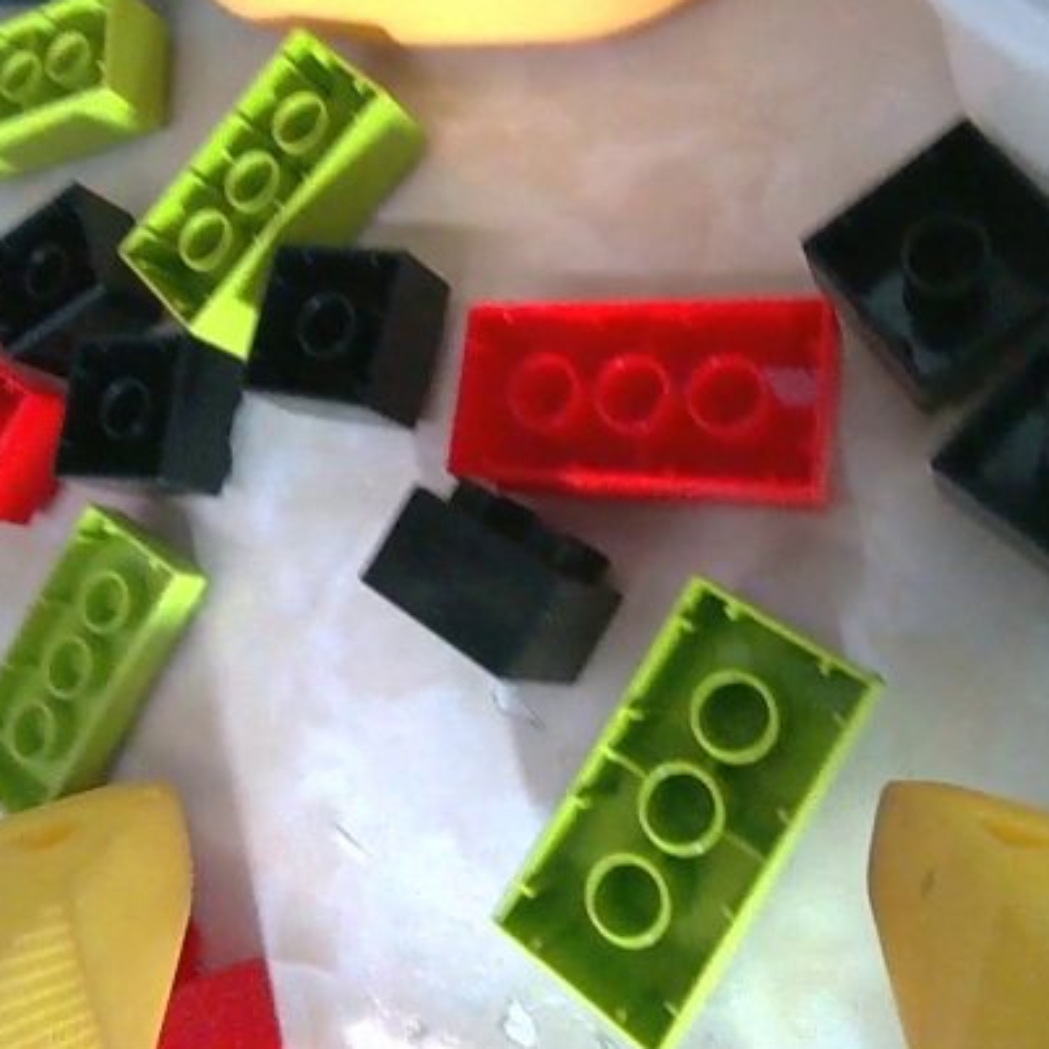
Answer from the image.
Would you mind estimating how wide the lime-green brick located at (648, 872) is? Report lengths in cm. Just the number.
3.2
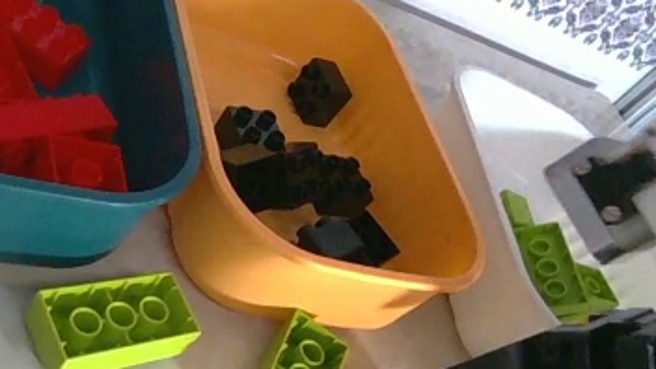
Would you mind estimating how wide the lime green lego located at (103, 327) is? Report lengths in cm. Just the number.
3.6
